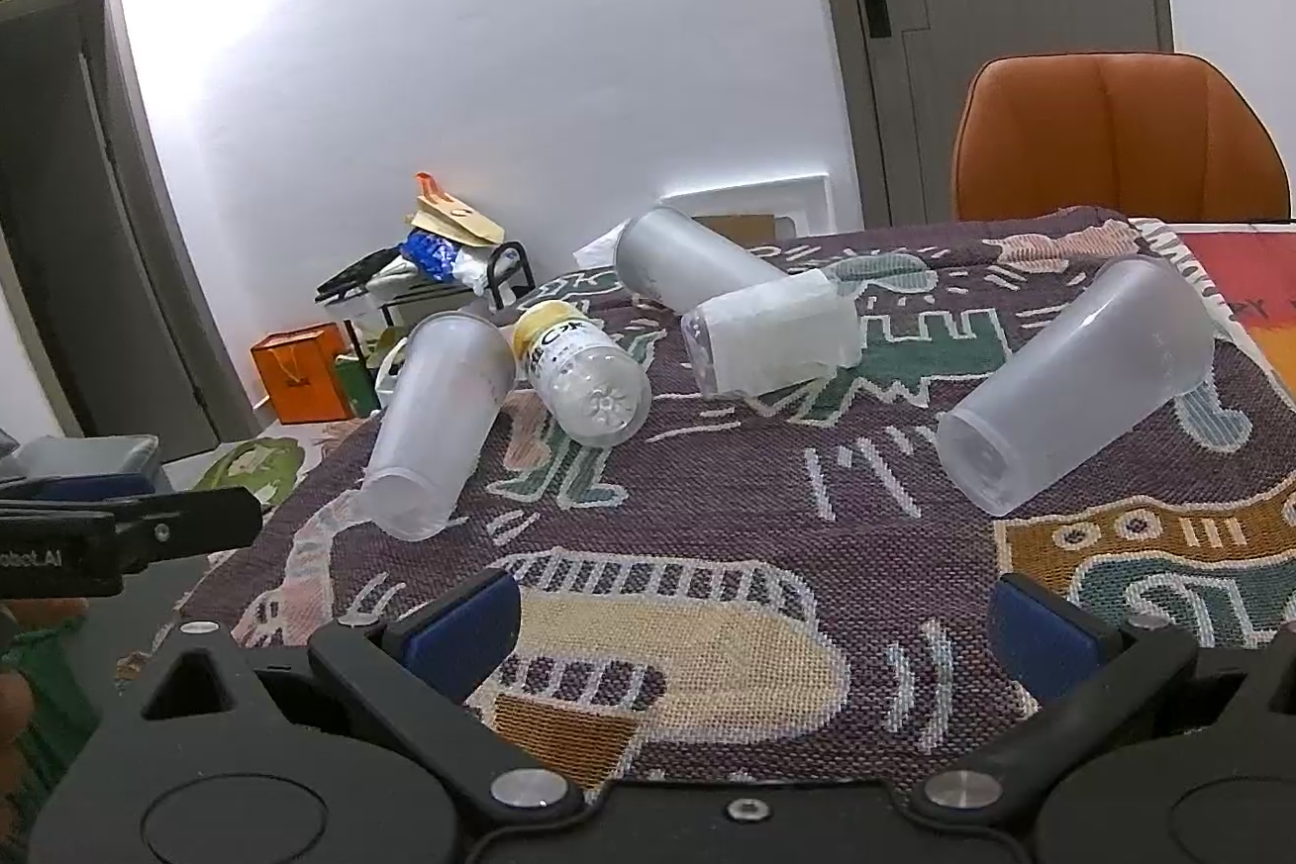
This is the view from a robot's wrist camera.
The white-wrapped bottle at (586, 377) measures 6 cm across.
Depth-wise, of the white-wrapped bottle at (586, 377) and the patterned cloth at (756, 587), the nearer is the patterned cloth.
Taking depth into account, the patterned cloth at (756, 587) and the white-wrapped bottle at (586, 377) are 18 cm apart.
